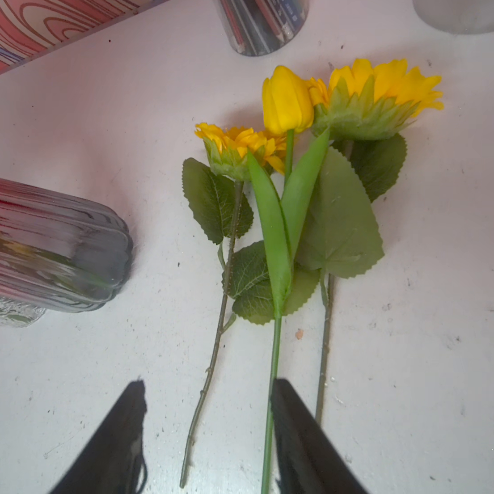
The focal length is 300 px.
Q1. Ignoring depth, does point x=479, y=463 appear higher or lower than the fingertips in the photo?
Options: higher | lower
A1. lower

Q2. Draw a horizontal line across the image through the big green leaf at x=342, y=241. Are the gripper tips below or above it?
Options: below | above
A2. below

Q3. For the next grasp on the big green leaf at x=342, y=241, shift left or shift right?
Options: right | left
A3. right

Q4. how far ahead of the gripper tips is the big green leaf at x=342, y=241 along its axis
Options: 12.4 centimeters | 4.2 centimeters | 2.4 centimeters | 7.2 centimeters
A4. 12.4 centimeters

